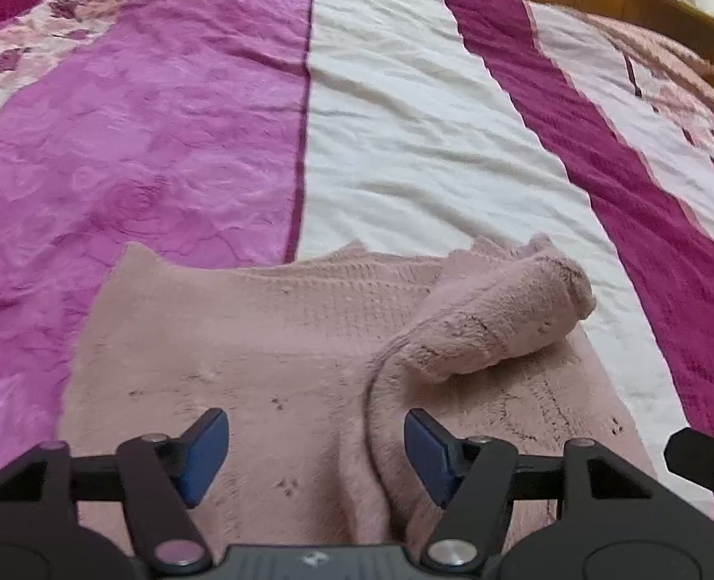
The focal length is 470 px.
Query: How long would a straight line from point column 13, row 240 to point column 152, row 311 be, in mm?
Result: About 161 mm
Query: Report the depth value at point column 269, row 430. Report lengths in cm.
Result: About 20.5 cm
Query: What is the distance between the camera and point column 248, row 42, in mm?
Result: About 615 mm
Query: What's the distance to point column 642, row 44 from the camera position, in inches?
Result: About 32.9 in
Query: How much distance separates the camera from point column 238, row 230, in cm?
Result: About 33.4 cm
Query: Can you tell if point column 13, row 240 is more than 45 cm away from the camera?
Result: No
